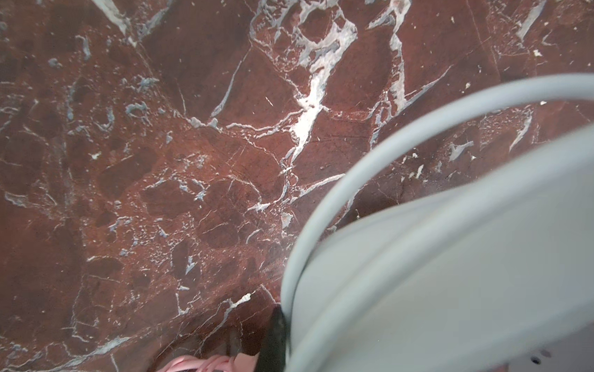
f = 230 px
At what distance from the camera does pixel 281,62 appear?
Approx. 0.185 m
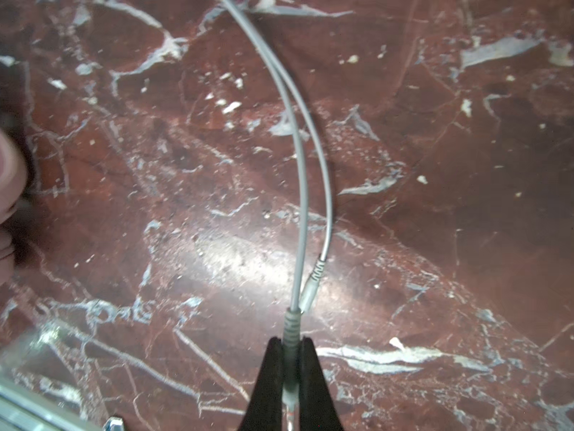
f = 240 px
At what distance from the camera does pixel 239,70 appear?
Approx. 0.151 m
